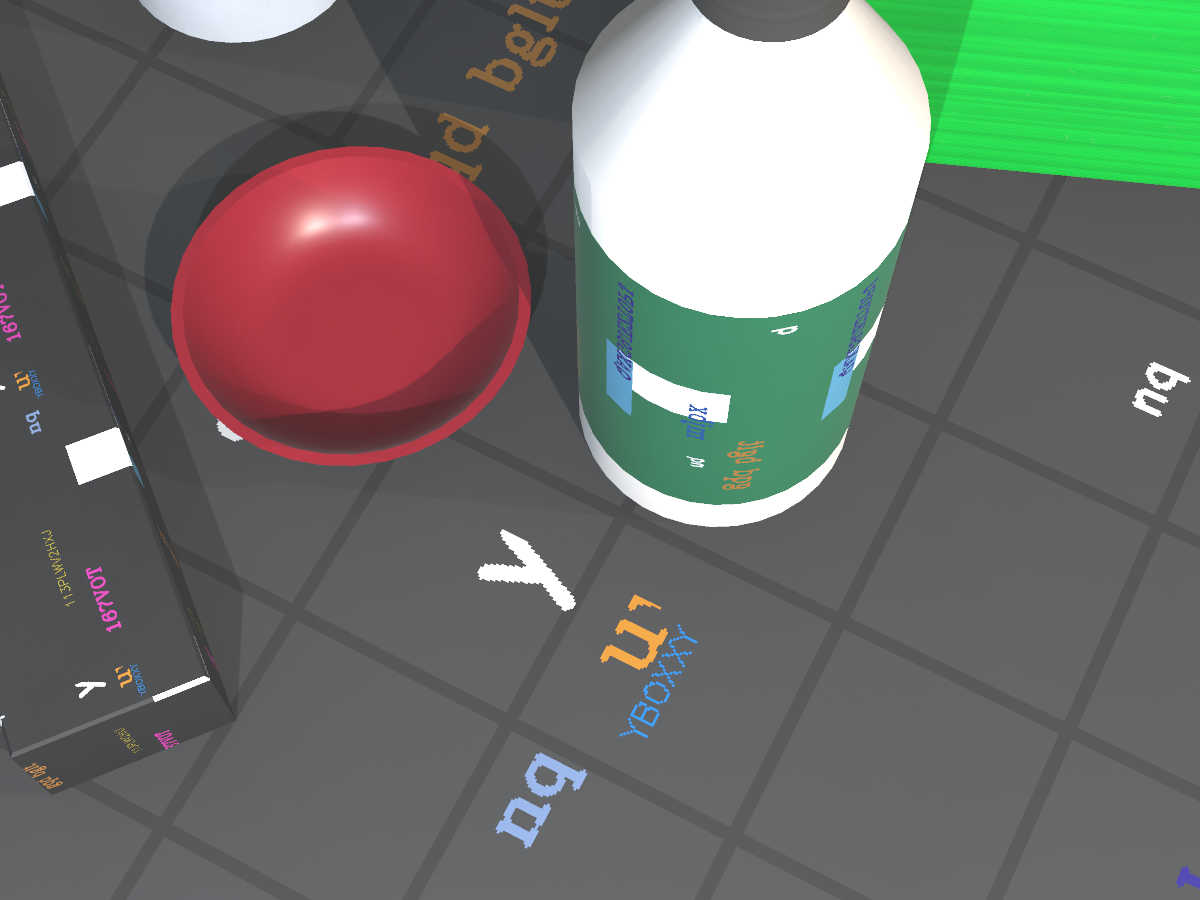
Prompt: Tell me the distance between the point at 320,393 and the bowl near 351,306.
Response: 2.6 centimetres

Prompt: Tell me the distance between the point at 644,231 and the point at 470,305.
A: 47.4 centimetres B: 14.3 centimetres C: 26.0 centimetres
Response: B

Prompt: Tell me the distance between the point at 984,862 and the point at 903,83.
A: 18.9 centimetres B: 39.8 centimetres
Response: A

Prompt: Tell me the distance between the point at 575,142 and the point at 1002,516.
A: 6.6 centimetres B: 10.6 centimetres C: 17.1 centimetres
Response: C

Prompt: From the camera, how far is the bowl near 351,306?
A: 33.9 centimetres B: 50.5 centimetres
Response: B

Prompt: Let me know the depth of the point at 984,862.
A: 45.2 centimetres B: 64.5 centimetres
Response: A

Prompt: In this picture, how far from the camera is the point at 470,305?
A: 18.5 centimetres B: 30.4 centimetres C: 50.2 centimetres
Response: C

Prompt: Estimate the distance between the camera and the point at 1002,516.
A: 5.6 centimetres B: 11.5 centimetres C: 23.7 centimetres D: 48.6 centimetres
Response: D

